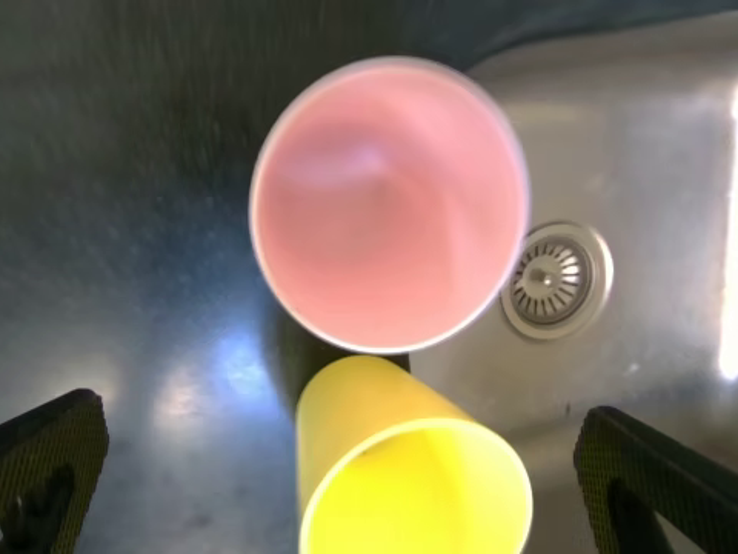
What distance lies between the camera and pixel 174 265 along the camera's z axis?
0.645 feet

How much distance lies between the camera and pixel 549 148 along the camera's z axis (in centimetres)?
24.6

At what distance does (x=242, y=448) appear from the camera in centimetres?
21.9

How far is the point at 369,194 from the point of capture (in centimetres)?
20.8

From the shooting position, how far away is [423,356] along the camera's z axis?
0.797 feet

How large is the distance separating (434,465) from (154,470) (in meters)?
0.120

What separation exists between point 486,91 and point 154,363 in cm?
18.8

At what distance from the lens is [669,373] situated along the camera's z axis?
11.57 inches

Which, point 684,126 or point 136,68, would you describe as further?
point 684,126

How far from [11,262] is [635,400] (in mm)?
313

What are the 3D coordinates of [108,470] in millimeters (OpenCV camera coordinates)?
(-112, 83, 202)

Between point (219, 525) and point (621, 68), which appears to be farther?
point (621, 68)

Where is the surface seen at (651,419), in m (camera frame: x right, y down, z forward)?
(0.156, 0.079, 0.295)

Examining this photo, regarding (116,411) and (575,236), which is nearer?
(116,411)

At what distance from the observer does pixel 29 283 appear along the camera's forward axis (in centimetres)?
17.9

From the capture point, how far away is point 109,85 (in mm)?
177

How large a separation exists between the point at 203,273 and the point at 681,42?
0.831ft

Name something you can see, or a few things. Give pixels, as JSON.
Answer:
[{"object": "pink cup", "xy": [389, 200]}, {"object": "yellow cup", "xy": [411, 477]}]
